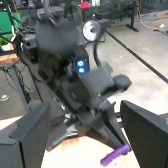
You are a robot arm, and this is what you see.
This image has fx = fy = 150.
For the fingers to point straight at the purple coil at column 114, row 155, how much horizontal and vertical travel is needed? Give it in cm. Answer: Move 4.5 centimeters right and 10.9 centimeters down to align with the purple coil at column 114, row 155.
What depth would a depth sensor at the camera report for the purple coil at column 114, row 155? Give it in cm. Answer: The camera is 20.5 centimeters from the purple coil at column 114, row 155.
